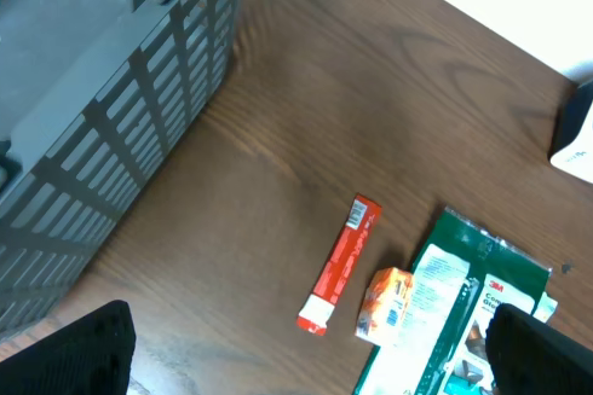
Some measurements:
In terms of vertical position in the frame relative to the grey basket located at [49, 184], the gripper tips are further down.
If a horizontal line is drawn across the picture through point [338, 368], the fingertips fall above it.
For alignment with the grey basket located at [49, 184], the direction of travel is left.
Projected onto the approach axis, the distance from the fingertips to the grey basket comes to 11.6 cm.
